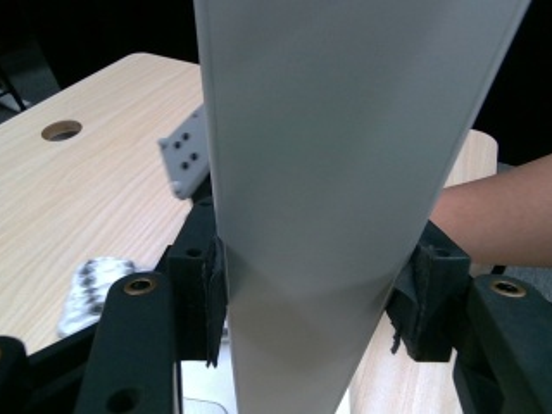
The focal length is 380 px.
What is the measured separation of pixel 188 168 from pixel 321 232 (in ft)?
0.439

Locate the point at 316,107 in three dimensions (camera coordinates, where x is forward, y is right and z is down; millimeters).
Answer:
(61, 7, -16)

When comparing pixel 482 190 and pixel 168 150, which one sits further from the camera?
pixel 482 190

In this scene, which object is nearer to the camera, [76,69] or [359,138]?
[359,138]

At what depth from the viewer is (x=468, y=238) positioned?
0.843 ft

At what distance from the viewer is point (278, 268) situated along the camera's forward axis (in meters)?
0.087

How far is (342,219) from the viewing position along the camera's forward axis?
76 millimetres

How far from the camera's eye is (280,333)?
0.353 feet

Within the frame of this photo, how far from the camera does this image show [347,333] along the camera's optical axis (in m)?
0.105

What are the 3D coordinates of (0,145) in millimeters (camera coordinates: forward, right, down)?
(448, -336, -75)

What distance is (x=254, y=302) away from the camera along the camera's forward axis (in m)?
0.096

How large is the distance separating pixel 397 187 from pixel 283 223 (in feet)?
0.077

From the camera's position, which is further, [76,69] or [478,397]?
[76,69]

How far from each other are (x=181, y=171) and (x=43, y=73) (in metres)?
2.018

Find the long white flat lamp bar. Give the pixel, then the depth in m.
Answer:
(337, 173), 0.069 m

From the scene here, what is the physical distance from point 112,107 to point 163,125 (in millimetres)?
90

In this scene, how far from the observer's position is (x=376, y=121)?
62 mm

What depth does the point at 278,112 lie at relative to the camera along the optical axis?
62mm
